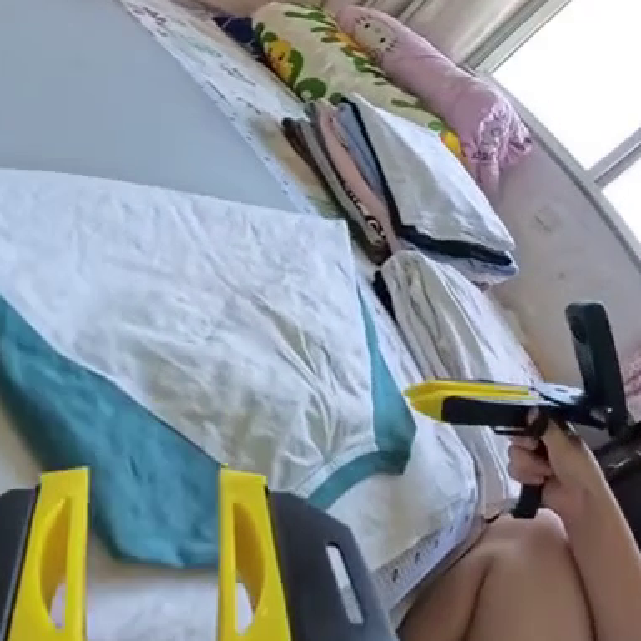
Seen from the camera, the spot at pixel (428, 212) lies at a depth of 857 mm.
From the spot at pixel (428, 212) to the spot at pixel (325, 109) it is 317 mm.
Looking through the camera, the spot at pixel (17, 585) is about 61 mm away.
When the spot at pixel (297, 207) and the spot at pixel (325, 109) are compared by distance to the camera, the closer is the spot at pixel (297, 207).
